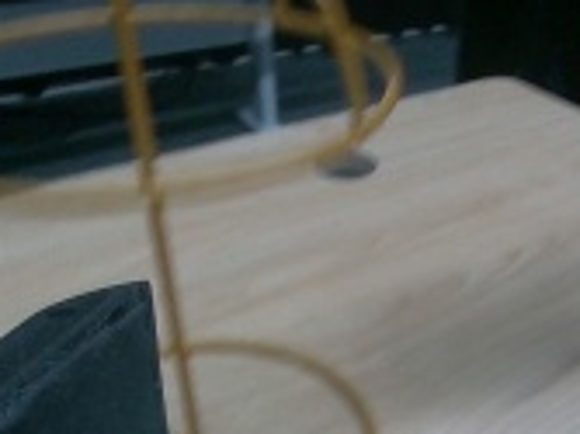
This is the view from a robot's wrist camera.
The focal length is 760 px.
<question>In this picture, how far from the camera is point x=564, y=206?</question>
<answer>53.5 centimetres</answer>
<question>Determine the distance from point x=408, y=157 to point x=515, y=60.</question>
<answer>112.0 centimetres</answer>
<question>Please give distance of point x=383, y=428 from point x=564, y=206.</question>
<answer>26.3 centimetres</answer>
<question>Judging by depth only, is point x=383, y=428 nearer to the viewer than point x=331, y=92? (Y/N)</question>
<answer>Y</answer>
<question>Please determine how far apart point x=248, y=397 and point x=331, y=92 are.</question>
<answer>202.2 centimetres</answer>
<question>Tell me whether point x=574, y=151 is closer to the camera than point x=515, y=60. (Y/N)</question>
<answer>Y</answer>
